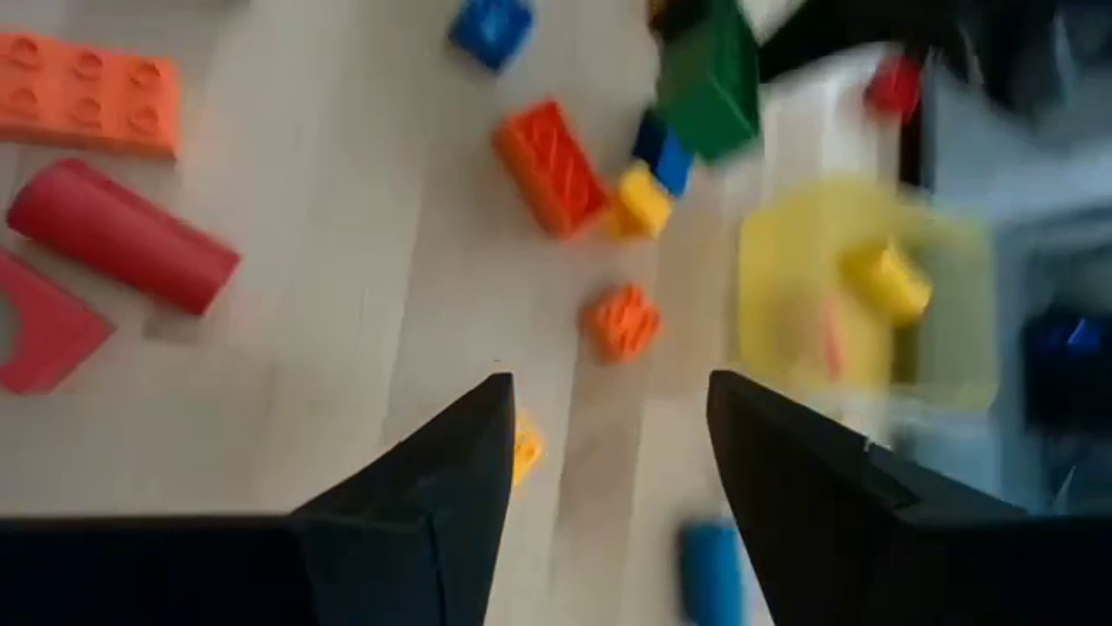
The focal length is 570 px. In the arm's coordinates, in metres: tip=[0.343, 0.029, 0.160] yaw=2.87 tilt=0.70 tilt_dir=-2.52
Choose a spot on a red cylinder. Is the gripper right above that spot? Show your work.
Red cylinder: pixel (122, 235)
Spot straight below the gripper: (406, 409)
Error right in the image ≈ -0.104 m
Error up in the image ≈ 0.056 m
Image right, in the arm's axes = (cos(yaw), sin(yaw)) = (cos(2.87), sin(2.87)) = (-0.963, 0.268)
Image up, in the arm's axes = (-sin(yaw), cos(yaw)) = (-0.268, -0.963)
Move = error right × image right + error up × image up = -0.104 × (-0.963, 0.268) + 0.056 × (-0.268, -0.963) = (0.085, -0.082) m
Goal = tip + move = (0.343, 0.029) + (0.085, -0.082) = (0.428, -0.053) m
Length of the move = √(0.085² + (-0.082)²) = 0.118 m
Lined up (within 0.02 m)? 0.118 ≥ 0.02, so no
